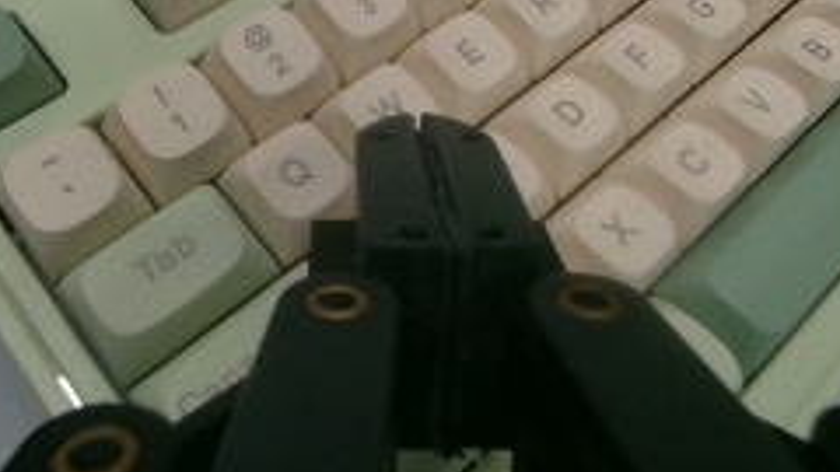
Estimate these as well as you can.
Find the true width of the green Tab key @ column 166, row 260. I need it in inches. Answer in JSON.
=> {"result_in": 0.7}
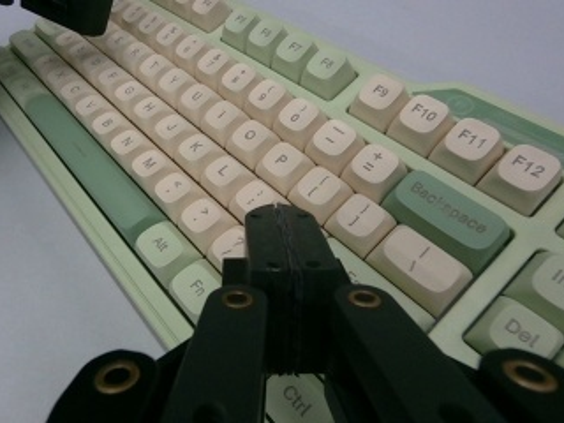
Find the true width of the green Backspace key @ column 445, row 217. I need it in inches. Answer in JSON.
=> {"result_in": 0.7}
